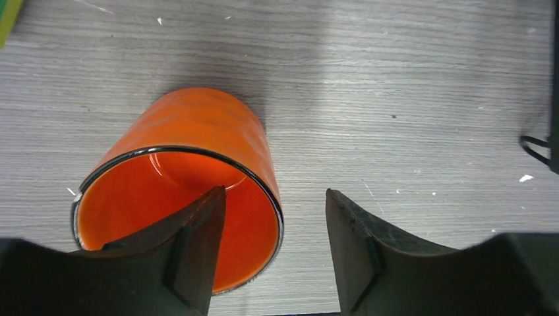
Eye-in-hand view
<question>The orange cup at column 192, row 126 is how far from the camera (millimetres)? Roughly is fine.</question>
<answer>About 113 mm.</answer>
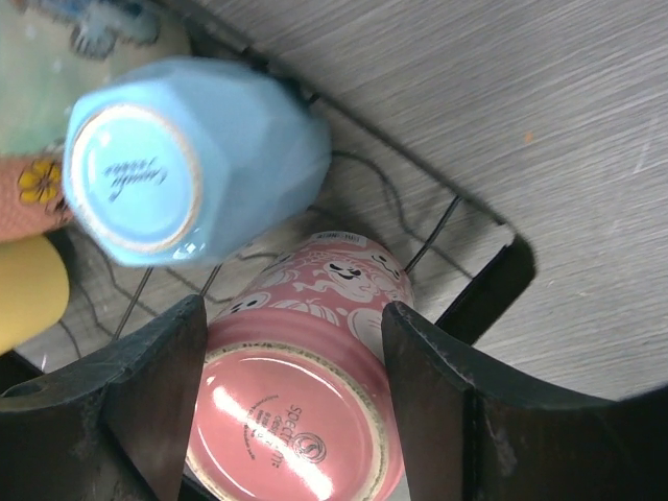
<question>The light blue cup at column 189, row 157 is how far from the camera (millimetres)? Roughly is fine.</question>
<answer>About 133 mm.</answer>
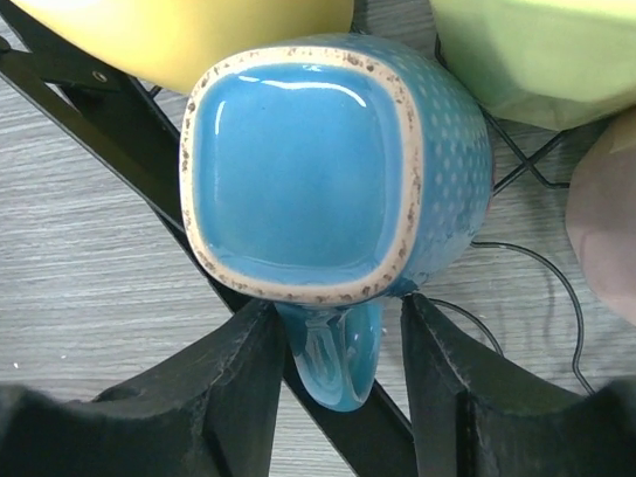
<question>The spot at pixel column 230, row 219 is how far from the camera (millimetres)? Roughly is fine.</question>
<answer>About 101 mm.</answer>
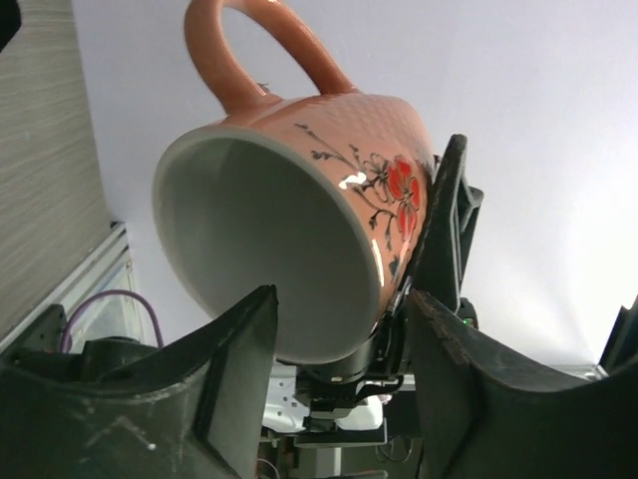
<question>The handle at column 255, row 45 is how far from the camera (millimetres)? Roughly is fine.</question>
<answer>About 600 mm.</answer>
